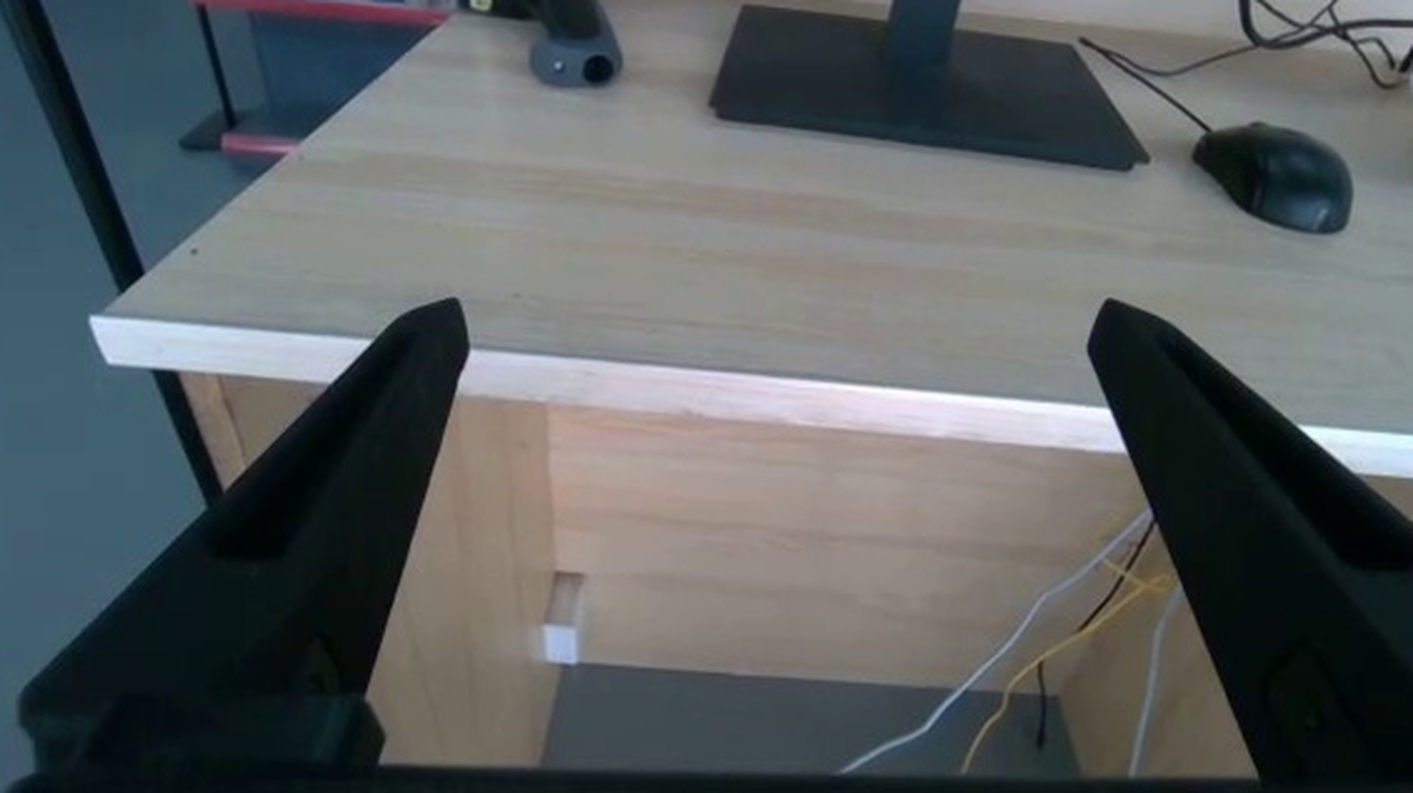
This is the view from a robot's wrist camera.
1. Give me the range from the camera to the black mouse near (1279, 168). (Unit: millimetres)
About 387 millimetres.
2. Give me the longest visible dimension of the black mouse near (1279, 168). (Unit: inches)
About 3.0 inches.
